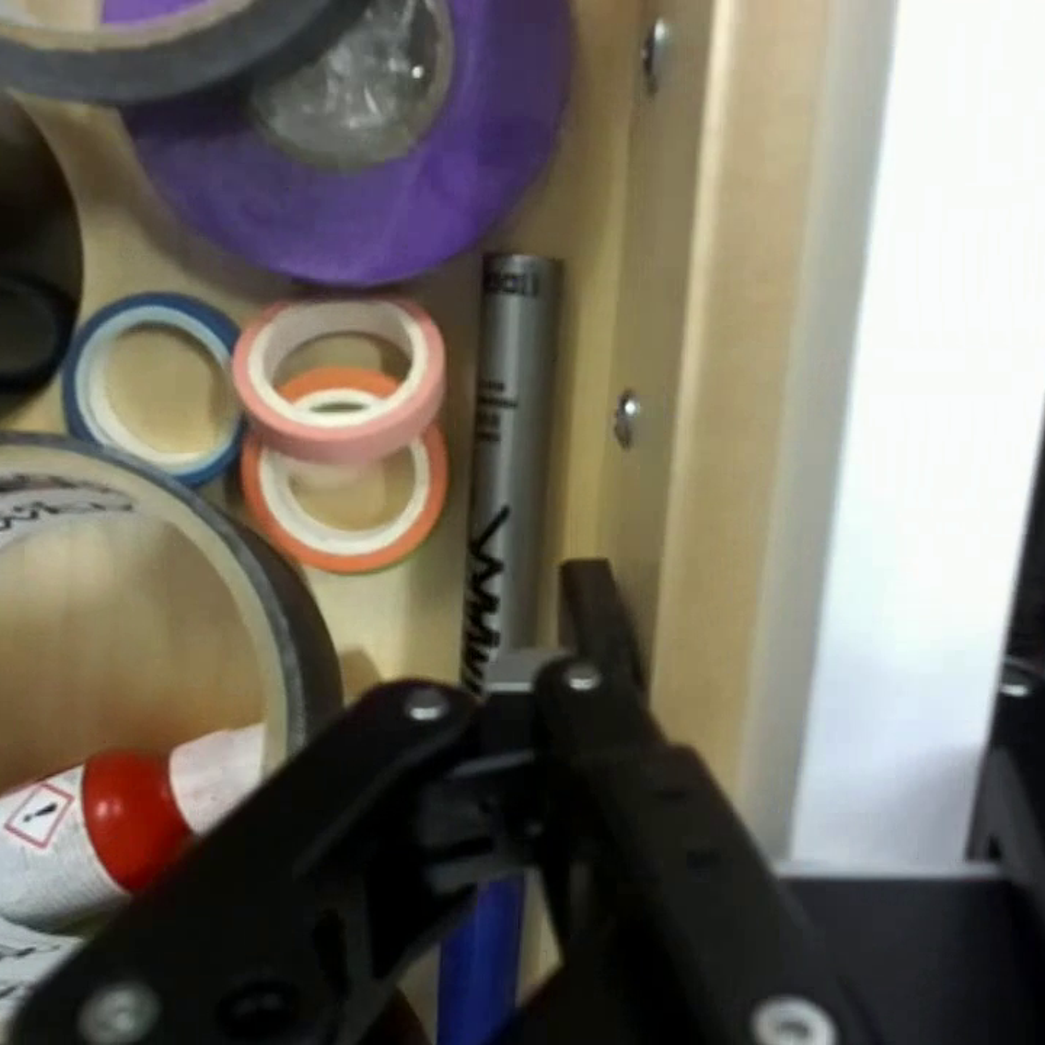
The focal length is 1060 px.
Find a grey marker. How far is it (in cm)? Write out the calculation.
Pixel: (520, 277)
Endpoints: (472, 471), (545, 476)
Apparent size = sqrt((545 - 472)^2 + (476 - 471)^2) = 73 px
Actual size: about 1.5 cm
Distance from the camera = focal length * actual size / apparent size = 1060 * 1.5 / 73 = 21.8 cm
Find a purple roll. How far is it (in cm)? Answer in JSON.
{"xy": [353, 222], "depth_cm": 21.7}
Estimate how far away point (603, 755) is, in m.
0.11
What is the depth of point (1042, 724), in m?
0.11
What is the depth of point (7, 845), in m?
0.23
